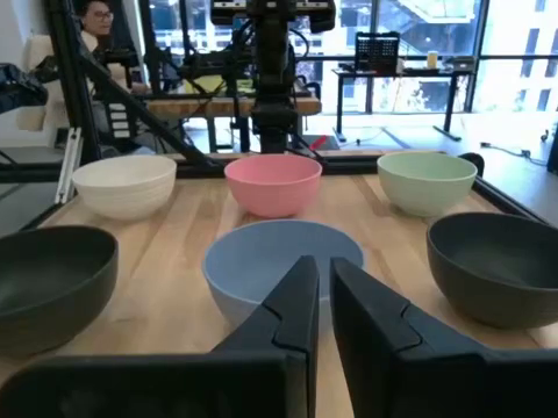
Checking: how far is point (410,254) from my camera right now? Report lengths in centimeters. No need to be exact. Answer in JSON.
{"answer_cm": 48}
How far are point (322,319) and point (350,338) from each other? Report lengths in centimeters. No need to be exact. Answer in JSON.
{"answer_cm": 22}
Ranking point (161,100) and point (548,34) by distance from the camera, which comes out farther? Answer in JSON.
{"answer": "point (548,34)"}
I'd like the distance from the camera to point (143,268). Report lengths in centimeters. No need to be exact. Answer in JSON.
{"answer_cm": 46}
